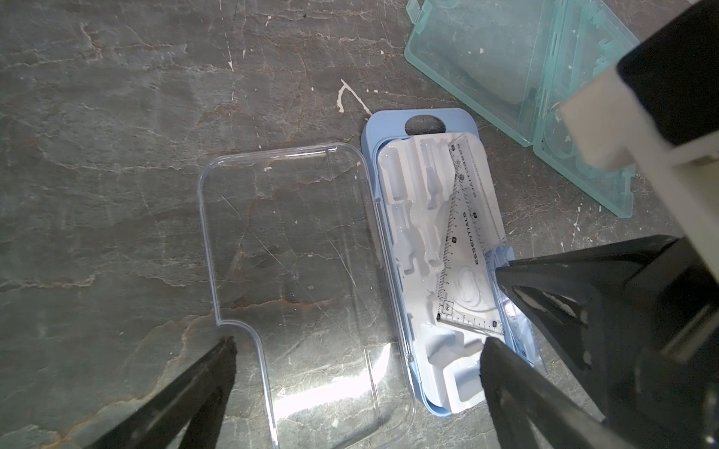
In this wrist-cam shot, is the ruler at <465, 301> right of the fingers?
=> Yes
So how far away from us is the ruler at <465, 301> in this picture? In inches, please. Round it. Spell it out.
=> Seven inches
